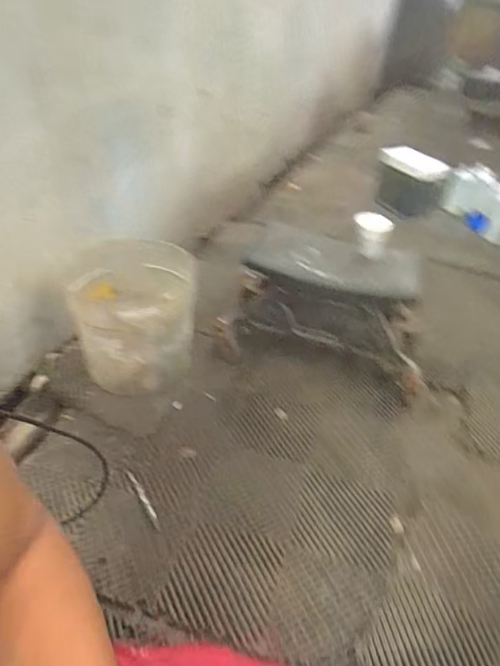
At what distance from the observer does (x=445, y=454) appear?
3.880 feet

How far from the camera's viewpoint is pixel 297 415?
1.233 meters

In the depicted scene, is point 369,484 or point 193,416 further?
point 193,416

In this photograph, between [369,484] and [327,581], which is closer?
[327,581]

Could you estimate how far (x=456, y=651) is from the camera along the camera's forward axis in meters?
0.833

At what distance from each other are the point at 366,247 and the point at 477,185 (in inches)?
52.77

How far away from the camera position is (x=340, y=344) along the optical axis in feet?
4.253

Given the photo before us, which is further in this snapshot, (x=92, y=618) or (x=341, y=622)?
(x=341, y=622)

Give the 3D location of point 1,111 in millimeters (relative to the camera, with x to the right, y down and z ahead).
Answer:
(-481, -429, 937)

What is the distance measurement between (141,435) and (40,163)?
25.78 inches

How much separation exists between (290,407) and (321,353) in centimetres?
17.3

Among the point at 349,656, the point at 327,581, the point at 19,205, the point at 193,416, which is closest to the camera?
the point at 349,656

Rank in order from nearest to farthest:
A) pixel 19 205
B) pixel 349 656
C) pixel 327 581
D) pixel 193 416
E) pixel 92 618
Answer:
1. pixel 92 618
2. pixel 349 656
3. pixel 327 581
4. pixel 19 205
5. pixel 193 416

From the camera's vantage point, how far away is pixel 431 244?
6.053 ft

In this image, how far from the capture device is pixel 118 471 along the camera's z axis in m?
1.052

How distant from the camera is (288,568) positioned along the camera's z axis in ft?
3.018

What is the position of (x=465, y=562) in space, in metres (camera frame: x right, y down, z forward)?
(0.429, 0.457, 0.961)

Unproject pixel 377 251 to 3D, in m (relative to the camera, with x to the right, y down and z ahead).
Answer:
(0.345, -0.221, 1.312)

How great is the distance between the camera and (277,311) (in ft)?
4.279

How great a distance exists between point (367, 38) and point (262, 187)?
911 mm

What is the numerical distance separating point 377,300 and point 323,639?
2.473 feet

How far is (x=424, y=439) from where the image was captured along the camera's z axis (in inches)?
47.49

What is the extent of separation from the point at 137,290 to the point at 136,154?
1.306 ft
